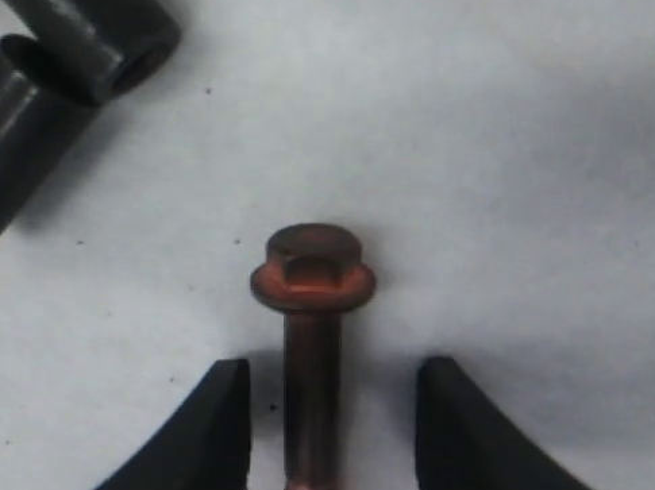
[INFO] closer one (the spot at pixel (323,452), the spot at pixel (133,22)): The spot at pixel (133,22)
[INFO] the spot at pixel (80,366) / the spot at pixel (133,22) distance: 68 millimetres
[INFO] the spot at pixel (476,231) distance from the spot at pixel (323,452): 47 millimetres
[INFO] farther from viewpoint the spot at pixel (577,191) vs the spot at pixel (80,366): The spot at pixel (80,366)
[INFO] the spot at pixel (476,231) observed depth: 113 millimetres
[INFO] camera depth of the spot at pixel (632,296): 113 millimetres
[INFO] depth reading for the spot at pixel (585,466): 122 millimetres
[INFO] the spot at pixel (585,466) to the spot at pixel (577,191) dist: 50 millimetres
